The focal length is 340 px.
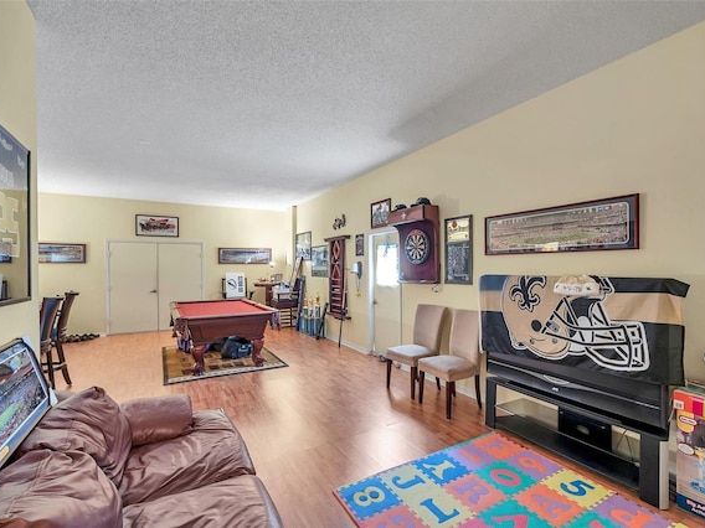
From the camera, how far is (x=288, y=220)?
8655 mm

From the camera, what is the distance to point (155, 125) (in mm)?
3645

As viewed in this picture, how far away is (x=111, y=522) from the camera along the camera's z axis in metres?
1.10

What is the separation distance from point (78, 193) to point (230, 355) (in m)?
4.84

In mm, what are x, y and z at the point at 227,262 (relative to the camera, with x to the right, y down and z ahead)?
(-3028, -51, 8354)

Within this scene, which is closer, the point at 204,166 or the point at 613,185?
the point at 613,185

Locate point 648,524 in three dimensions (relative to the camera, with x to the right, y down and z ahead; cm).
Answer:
(162, 143, 185)

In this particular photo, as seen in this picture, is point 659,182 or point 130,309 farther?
point 130,309

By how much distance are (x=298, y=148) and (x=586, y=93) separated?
3.00 m

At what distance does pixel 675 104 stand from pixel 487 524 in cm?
288

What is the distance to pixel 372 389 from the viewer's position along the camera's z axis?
394cm

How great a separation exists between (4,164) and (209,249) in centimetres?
684

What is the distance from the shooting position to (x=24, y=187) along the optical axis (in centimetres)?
182

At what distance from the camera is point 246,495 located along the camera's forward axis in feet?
4.76

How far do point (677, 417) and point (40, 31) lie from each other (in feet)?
15.0

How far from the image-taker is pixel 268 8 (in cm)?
197

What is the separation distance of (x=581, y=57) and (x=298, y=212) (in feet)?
21.1

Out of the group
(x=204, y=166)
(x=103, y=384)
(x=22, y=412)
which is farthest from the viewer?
(x=204, y=166)

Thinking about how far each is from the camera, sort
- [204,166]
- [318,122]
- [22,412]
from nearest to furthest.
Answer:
[22,412] → [318,122] → [204,166]

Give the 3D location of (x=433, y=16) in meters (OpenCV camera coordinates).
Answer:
(0.48, -1.48, 2.02)

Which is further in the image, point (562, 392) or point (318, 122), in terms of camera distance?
point (318, 122)

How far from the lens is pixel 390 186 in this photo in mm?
4947

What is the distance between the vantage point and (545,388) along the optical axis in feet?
8.42
